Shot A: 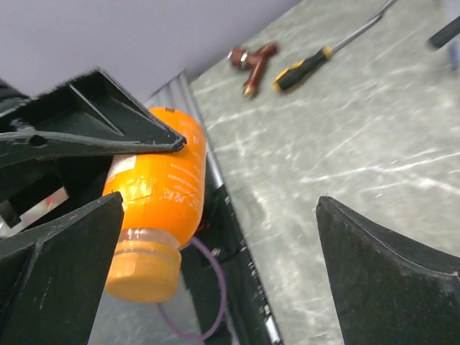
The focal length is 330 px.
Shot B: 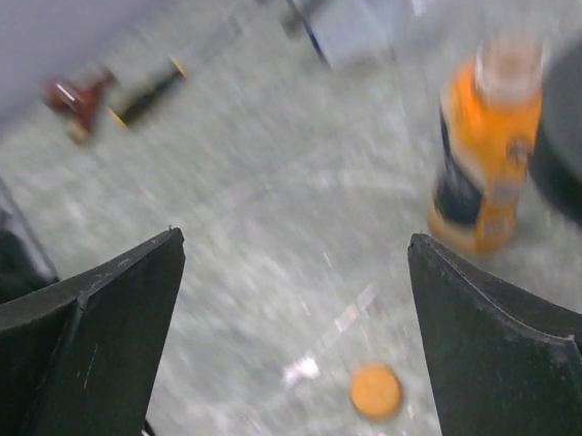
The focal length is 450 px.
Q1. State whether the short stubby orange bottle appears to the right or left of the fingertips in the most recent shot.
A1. right

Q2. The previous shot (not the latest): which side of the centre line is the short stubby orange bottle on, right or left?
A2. left

